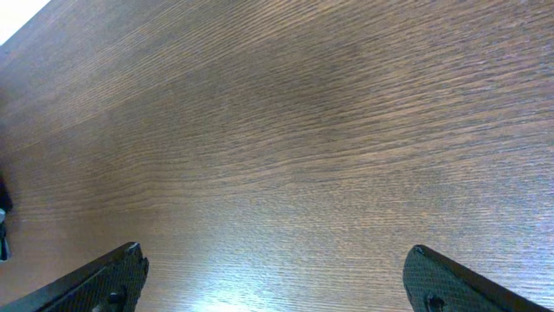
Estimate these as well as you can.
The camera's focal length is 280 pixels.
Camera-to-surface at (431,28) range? 6.0 inches
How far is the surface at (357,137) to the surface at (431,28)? 2.8 inches
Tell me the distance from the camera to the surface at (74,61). 12.4 inches
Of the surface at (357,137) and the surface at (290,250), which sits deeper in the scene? the surface at (290,250)
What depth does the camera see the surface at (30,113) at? 14.7 inches
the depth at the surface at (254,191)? 8.4 inches
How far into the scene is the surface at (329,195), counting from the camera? 7.3 inches
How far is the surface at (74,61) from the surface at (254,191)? 10.5 inches
